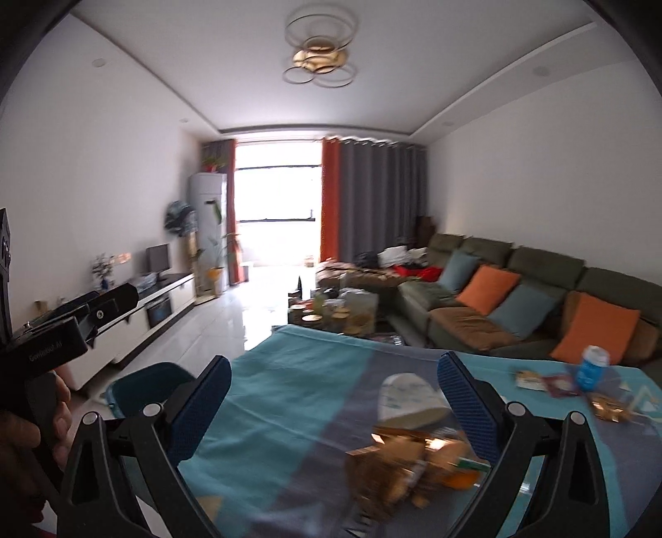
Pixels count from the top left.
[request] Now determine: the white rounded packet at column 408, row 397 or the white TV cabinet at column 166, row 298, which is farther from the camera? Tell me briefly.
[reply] The white TV cabinet, it's more distant.
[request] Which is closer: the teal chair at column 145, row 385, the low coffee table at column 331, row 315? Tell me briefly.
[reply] That would be the teal chair.
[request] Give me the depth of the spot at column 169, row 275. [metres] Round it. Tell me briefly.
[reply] It's 2.7 m away.
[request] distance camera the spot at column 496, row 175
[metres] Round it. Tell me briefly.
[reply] About 2.1 m.
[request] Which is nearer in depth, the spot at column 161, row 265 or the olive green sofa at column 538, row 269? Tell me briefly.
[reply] The olive green sofa at column 538, row 269 is closer.
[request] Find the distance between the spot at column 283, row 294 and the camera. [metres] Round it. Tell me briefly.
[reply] Its depth is about 3.5 m.
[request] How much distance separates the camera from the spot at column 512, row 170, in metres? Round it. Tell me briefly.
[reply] It's roughly 1.8 m from the lens.
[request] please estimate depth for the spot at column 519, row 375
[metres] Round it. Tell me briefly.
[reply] Roughly 0.4 m.
